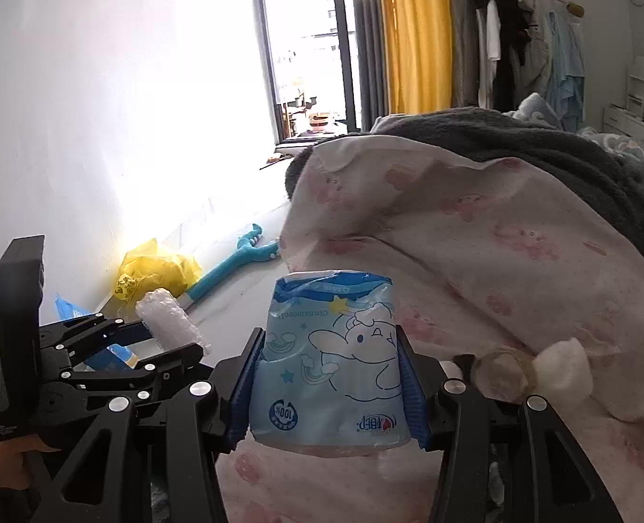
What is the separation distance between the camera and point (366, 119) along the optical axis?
1.717 meters

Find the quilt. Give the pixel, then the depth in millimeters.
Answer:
(493, 269), 239 millimeters

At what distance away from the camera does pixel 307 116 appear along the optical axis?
280.3cm

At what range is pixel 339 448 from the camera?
3.23 inches

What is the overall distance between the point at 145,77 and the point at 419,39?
1.534m

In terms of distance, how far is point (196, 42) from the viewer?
111.0 cm

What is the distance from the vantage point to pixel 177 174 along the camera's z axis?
121.4 cm

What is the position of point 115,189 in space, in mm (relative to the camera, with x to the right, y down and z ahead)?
(-788, -270, 874)

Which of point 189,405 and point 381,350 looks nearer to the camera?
point 189,405

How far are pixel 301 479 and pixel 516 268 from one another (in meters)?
0.245

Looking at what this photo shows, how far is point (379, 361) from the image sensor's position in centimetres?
9.8

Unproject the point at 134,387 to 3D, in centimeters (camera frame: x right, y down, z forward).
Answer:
(-11.6, 7.9, 13.9)

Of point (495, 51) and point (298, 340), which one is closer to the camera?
point (298, 340)

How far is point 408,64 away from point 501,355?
1.828 meters

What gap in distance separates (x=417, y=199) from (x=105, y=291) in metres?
1.094

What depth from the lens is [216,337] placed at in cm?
83.5

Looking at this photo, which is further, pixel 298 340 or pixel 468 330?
pixel 468 330

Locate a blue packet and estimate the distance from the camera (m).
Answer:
[330,363], 0.099 m

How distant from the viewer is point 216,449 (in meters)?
0.064
